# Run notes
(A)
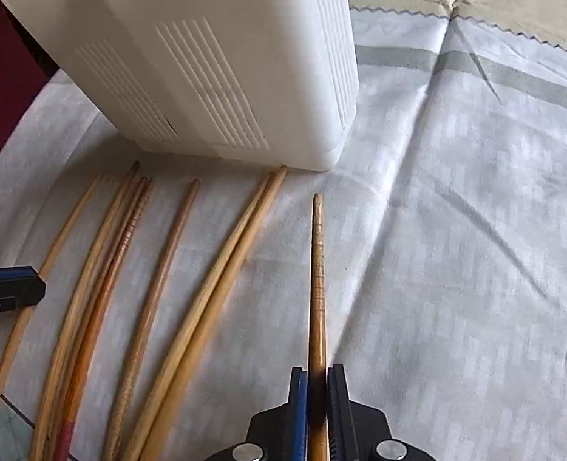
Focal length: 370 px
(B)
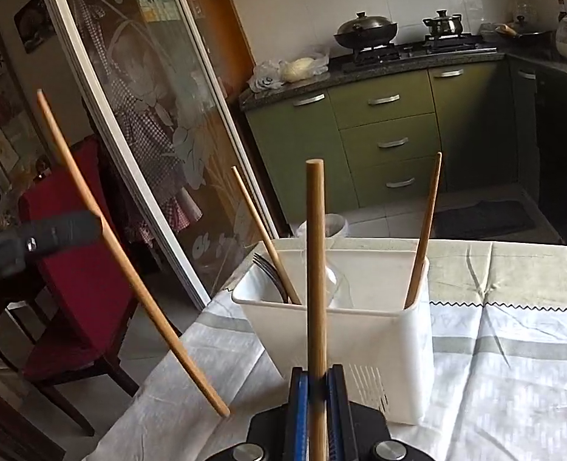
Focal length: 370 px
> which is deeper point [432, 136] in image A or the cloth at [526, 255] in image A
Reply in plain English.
Point [432, 136] in image A, I'd say.
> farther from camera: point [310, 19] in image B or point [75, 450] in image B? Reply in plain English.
Point [310, 19] in image B is deeper.
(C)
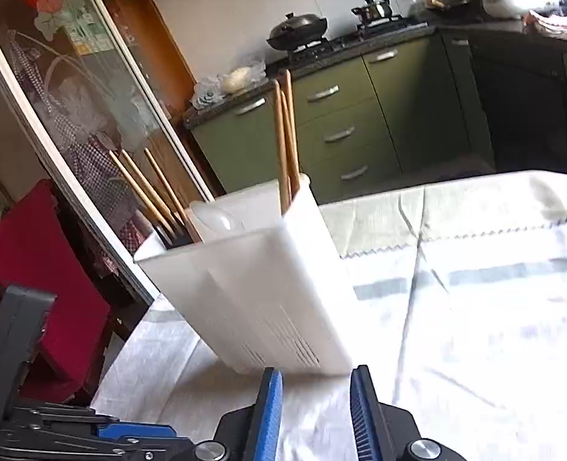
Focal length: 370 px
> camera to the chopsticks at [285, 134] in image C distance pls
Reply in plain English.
Depth: 229 mm.
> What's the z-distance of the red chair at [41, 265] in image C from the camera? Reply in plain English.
Its depth is about 1008 mm.
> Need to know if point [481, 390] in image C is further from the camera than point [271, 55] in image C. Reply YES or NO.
NO
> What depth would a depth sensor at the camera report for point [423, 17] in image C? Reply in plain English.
Estimated at 1689 mm.
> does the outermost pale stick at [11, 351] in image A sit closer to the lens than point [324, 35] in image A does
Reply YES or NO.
NO
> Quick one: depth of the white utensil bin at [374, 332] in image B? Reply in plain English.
About 232 mm from the camera.
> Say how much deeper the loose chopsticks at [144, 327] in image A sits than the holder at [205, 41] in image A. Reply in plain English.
Just about 49 mm.
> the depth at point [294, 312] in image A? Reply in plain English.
It's 157 mm away.
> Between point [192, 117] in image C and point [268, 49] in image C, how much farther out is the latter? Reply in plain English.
Something like 288 mm.
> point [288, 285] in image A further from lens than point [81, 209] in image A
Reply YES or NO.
NO
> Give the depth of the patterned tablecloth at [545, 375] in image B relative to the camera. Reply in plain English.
278 mm from the camera.
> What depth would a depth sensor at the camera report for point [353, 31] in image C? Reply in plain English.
Estimated at 1960 mm.
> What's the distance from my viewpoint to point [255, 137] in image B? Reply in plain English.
Somewhere near 1802 mm.
